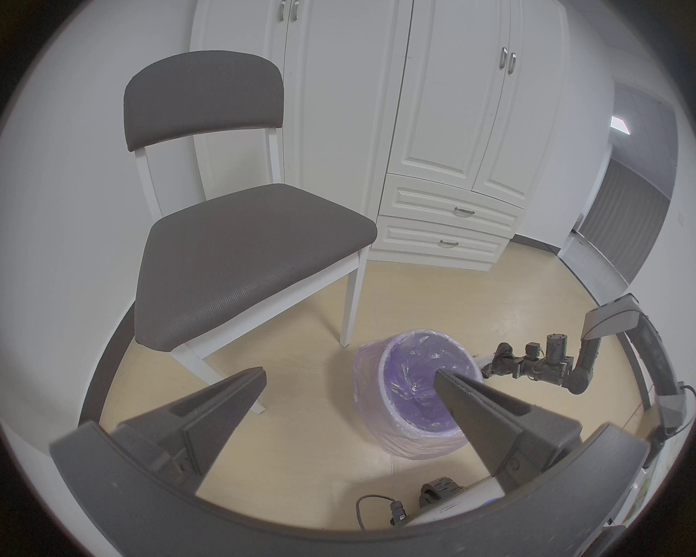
1. Need to know how much deeper the spot at pixel x=474, y=325 is than the spot at pixel x=438, y=431. Tell me briefly.
It's 18.5 inches deeper.
2. I need to know which of the spot at pixel x=313, y=223 and the spot at pixel x=381, y=207 is farther from the camera. Tell me briefly.
The spot at pixel x=381, y=207 is deeper.
3. Looking at this photo, would you say the spot at pixel x=395, y=212 is nearer to the camera than the spot at pixel x=411, y=277?
Yes.
4. Estimate how far from the lens the spot at pixel x=427, y=394 is. Tell me briefly.
It's roughly 16.5 inches from the lens.
5. What's the straight distance from the spot at pixel x=395, y=212 over to the spot at pixel x=427, y=394? Tell me briefly.
About 27.4 inches apart.
6. Measure the straight-line distance from the spot at pixel x=411, y=277 to the spot at pixel x=438, y=431. Tell me briefly.
About 29.1 inches.
